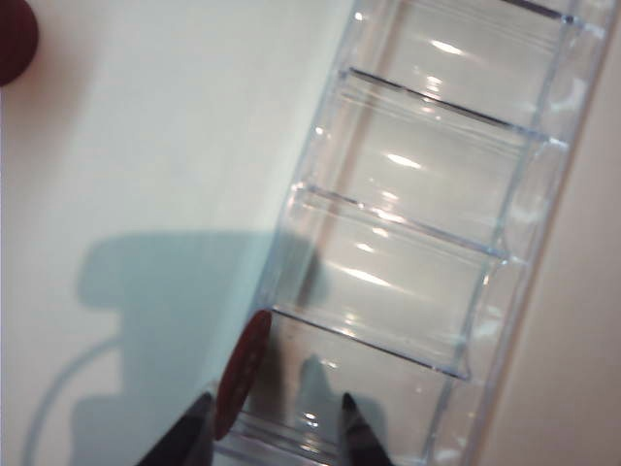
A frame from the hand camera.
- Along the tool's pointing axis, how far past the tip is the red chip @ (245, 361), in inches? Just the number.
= 1.1
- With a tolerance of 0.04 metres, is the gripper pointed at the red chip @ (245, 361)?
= yes
